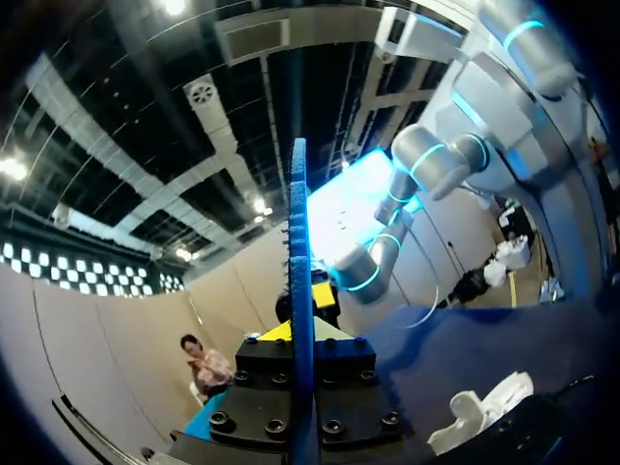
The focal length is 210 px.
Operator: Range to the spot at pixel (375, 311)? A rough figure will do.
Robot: Approx. 2.1 metres
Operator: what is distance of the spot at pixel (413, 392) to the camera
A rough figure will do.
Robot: Approx. 0.3 metres
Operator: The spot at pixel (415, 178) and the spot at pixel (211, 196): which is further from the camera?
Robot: The spot at pixel (211, 196)
